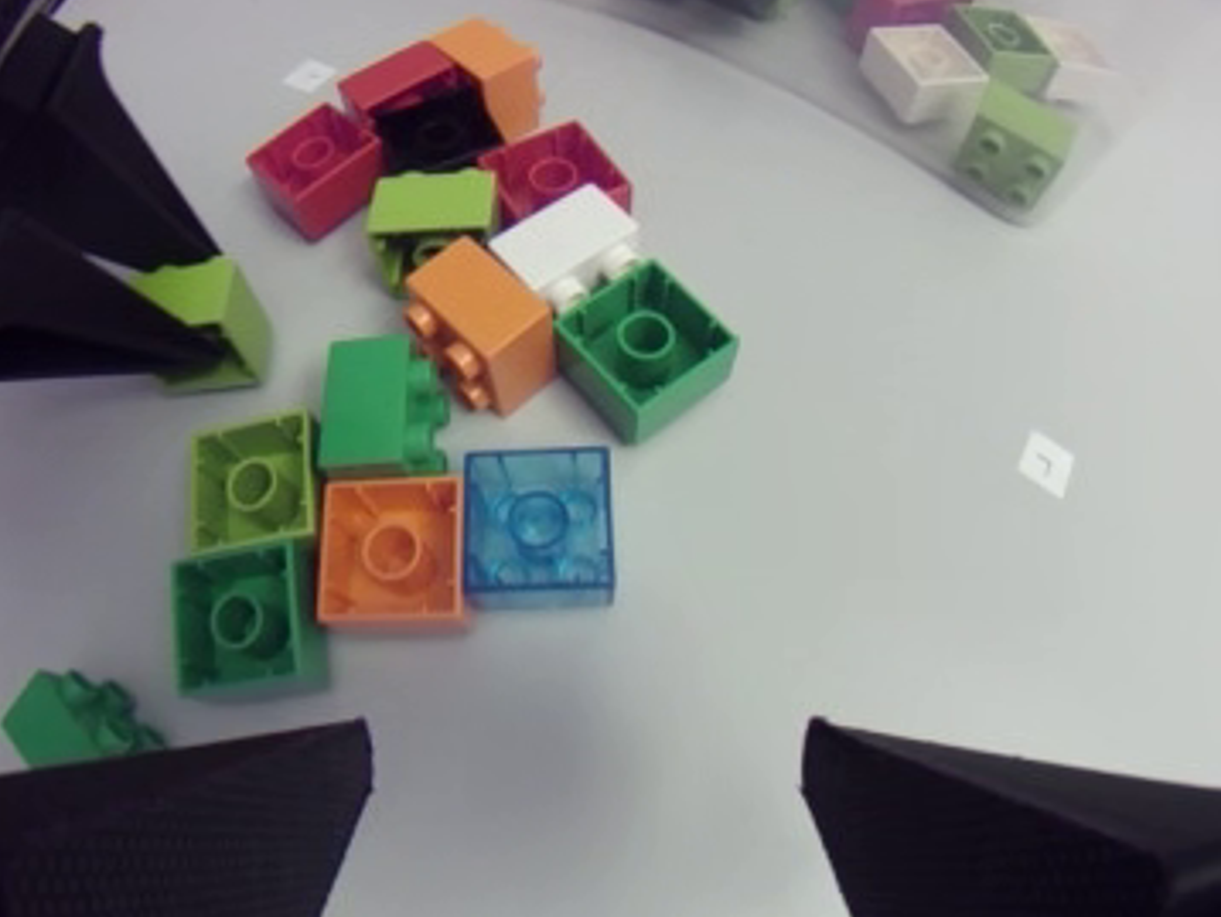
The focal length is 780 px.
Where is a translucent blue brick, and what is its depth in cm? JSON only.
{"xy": [540, 492], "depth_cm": 16.6}
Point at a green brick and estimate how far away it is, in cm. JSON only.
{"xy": [380, 380], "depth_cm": 16.4}
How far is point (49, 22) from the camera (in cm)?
11.5
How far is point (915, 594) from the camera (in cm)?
18.0
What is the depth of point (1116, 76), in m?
0.140
